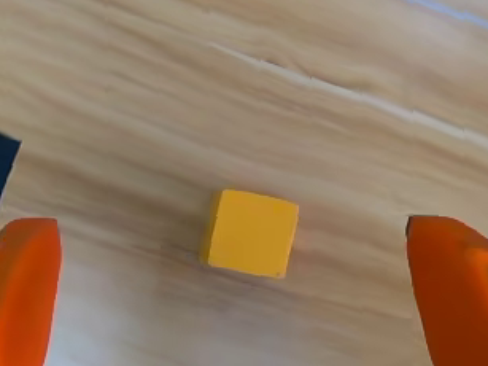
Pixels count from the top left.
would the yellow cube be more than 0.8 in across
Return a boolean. True
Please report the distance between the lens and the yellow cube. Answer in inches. 12.0 in.
